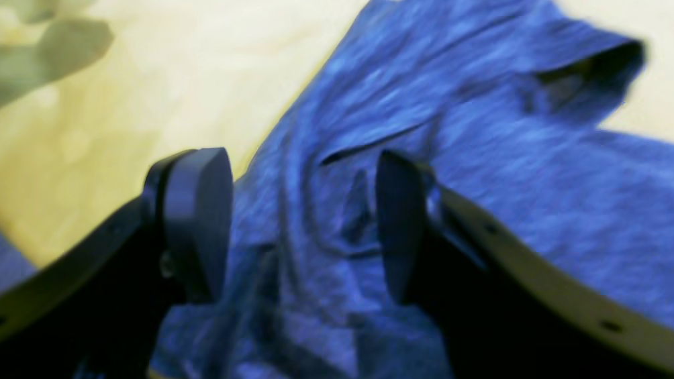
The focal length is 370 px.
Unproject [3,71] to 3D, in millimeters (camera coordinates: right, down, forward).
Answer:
(-161, -57, 169)

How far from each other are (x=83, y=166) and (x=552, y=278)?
0.185 metres

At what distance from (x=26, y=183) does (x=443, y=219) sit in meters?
0.189

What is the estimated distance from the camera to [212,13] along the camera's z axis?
0.165 meters

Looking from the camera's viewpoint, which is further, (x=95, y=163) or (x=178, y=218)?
(x=95, y=163)

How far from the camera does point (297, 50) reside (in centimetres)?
16.3

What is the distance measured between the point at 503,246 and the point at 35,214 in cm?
19.5

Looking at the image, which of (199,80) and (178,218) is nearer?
(178,218)

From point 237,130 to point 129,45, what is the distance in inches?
2.56

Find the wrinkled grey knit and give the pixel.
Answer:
(519,174)

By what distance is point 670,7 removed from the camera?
160 mm

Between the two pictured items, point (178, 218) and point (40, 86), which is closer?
point (178, 218)

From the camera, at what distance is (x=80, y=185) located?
0.164 m

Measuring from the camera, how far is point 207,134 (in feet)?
0.535

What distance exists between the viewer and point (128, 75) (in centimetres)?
16.5

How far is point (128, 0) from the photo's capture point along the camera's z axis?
0.549 ft

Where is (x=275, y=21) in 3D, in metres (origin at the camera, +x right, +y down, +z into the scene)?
(-0.028, -0.075, 0.164)

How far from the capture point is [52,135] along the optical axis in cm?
16.6
